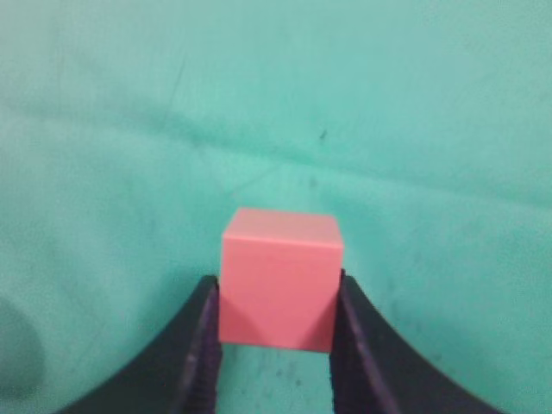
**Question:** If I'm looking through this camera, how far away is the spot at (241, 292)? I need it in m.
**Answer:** 0.111 m.

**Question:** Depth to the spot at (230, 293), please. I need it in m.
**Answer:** 0.110 m.

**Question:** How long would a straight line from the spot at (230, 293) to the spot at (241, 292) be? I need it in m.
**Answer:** 0.003 m.

